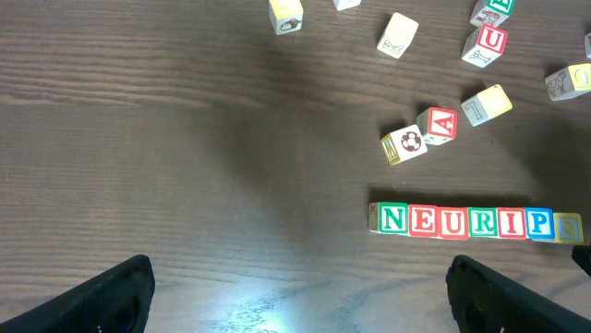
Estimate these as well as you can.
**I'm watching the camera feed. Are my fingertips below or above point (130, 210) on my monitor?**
The fingertips appear below point (130, 210) in the picture.

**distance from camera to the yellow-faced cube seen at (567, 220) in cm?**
Maybe 29.7 cm.

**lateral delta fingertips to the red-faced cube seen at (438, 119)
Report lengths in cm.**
Just about 14.3 cm right.

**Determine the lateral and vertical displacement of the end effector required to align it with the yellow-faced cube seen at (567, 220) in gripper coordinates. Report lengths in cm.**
Shift 27.0 cm right and 10.7 cm down.

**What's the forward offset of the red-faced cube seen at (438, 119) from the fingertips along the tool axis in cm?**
22.5 cm from the fingertips.

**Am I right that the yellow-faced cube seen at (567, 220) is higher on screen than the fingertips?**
Yes.

